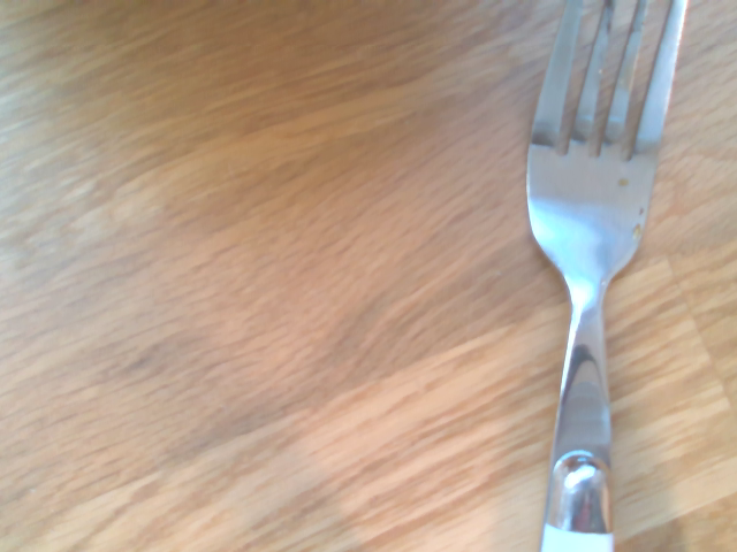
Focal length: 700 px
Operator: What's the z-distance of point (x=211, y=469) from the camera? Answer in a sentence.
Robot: I'd estimate 144mm.
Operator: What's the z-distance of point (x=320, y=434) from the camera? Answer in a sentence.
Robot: I'd estimate 145mm.
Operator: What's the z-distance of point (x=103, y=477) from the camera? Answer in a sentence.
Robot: I'd estimate 144mm.
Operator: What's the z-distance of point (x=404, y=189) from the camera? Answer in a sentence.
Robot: I'd estimate 147mm.
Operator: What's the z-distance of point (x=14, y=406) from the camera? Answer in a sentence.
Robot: I'd estimate 144mm.
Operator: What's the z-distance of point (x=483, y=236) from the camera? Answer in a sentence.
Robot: I'd estimate 147mm.
